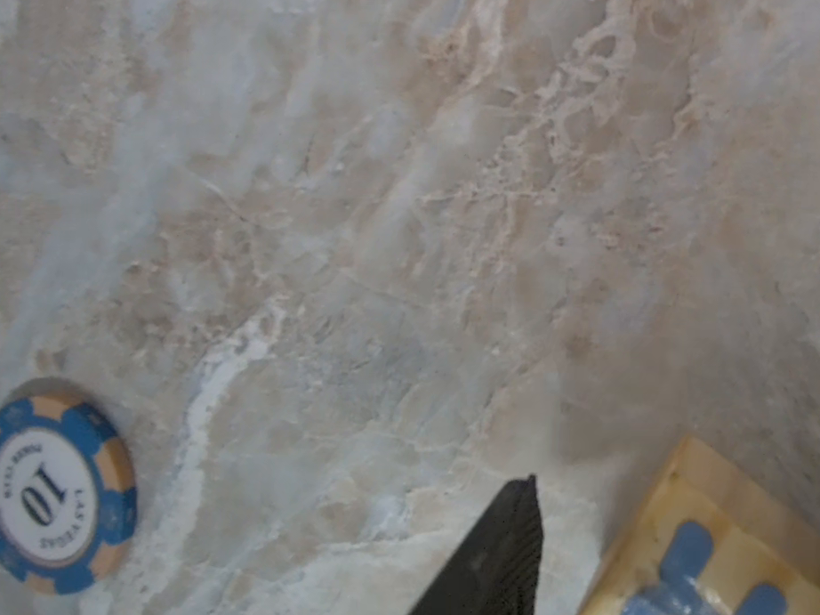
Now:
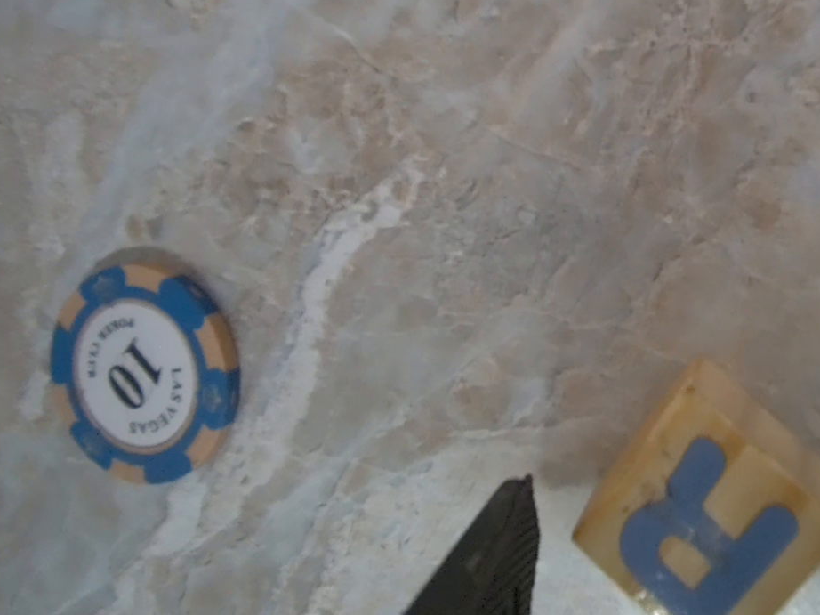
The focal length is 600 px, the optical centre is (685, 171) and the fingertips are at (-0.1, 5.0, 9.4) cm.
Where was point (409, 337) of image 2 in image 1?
[280, 458]
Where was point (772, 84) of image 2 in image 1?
[578, 229]
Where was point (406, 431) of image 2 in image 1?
[281, 543]
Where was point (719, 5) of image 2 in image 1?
[529, 159]
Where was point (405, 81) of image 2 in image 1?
[267, 228]
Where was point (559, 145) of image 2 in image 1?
[399, 285]
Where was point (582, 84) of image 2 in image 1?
[417, 230]
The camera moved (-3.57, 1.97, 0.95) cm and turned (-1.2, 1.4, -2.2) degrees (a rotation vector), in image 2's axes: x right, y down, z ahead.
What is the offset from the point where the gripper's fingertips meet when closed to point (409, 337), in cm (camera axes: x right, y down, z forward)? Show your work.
Same point in image 1: (280, 458)
Lens distortion: small
Corrected for the turn = (280, 458) rotated by (1.2, -1.4, 2.2) degrees = (252, 431)
Disparity in x = 252 - 409 = -157 px
Pixels from centre = 252 - 685 = -433 px
Depth = (focal length · move right - pixels from centre · move ahead) / disparity = (600 · (-3.57) - (-433) · 0.95) / (-157) = (-2142 - (-411.35)) / (-157) = -1730.65 / (-157) = 11.0 cm
Right of the camera ≈ -5.0 cm
Down from the camera ≈ 2.8 cm
From the fingertips = (right, down, depth) - fingertips = (-5.0, 2.8, 11.0) - (-0.1, 5.0, 9.4) = (-4.9, -2.2, 1.6) cm
If I closed now, would that point be between the fingertips? no
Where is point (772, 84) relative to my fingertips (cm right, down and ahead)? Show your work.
Same point in image 1: (578, 229)
Lens distortion: small
Corrected for the turn = (578, 229) rotated by (1.2, -1.4, 2.2) degrees = (561, 212)
Disparity in x = 561 - 772 = -211 px
Pixels from centre = 561 - 685 = -124 px
Depth = (focal length · move right - pixels from centre · move ahead) / disparity = (600 · (-3.57) - (-124) · 0.95) / (-211) = (-2142 - (-117.8)) / (-211) = -2024.2 / (-211) = 9.6 cm
Right of the camera = (x - centre x) · depth / focal length = (772 - 685) · 9.6 / 600 = 1.4 cm
Down from the camera = (y - centre y) · depth / focal length = (84 - 171) · 9.6 / 600 = -1.4 cm
From the fingertips = (right, down, depth) - fingertips = (1.4, -1.4, 9.6) - (-0.1, 5.0, 9.4) = (1.5, -6.4, 0.2) cm
If I closed now, would that point be between the fingertips? no
